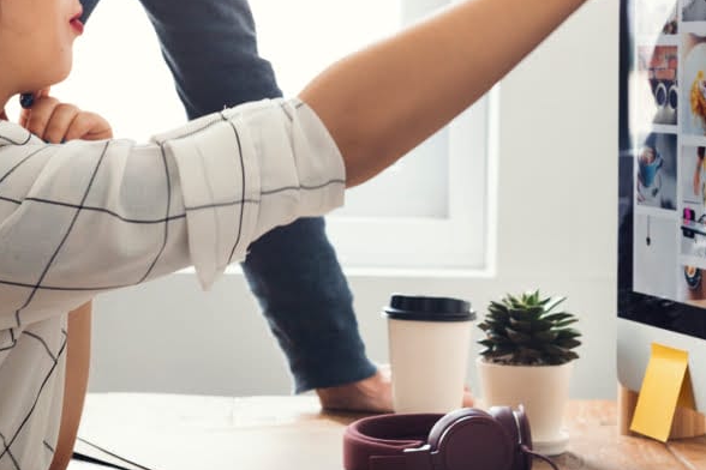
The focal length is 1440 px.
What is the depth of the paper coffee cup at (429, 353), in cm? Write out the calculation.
Endpoints: (430, 295), (430, 413)
True span ~ 12.5 cm
Apparent span = 413 - 295 = 118 px
Depth = focal length * true span / apparent span = 1440 * 12.5 / 118 = 152.5 cm
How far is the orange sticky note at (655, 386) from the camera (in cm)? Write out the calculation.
Endpoints: (673, 347), (648, 438)
True span ~ 9.0 cm
Apparent span = sqrt((673 - 648)**2 + (438 - 347)**2) = 94 px
Depth = focal length * true span / apparent span = 1440 * 9.0 / 94 = 137.9 cm
